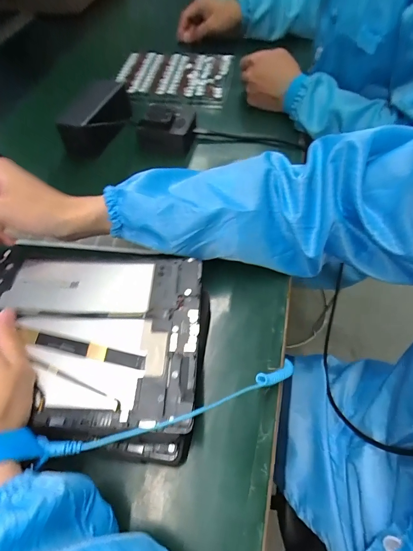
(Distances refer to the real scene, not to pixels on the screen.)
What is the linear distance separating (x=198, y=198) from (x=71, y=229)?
0.126m

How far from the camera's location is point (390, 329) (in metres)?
1.044

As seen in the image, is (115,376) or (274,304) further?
(274,304)

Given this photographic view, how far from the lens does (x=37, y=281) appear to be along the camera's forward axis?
298 millimetres

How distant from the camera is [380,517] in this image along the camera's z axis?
1.048 ft

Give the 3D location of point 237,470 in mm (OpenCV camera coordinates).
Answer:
(25, 155, 254)

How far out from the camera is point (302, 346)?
42.72 inches

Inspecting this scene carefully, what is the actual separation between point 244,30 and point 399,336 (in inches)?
38.64

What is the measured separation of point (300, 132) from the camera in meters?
0.484

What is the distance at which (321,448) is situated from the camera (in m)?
0.427

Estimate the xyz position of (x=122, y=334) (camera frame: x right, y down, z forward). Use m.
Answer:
(-0.070, 0.049, 0.265)

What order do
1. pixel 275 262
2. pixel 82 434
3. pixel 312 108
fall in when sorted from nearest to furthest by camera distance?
pixel 82 434, pixel 275 262, pixel 312 108

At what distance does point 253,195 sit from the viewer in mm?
306

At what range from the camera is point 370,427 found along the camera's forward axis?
0.361 m

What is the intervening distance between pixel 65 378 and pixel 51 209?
0.151 metres

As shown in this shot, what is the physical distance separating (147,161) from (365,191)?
0.327 m

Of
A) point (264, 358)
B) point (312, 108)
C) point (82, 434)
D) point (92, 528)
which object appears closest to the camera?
point (92, 528)

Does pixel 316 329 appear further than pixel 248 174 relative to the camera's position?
Yes

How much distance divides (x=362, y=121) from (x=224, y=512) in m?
0.479

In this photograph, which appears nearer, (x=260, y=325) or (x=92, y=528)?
(x=92, y=528)

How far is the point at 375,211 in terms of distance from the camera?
0.933 ft

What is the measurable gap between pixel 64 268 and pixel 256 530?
0.269 meters

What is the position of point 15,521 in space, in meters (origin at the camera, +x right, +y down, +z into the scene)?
(-0.091, 0.117, 0.152)
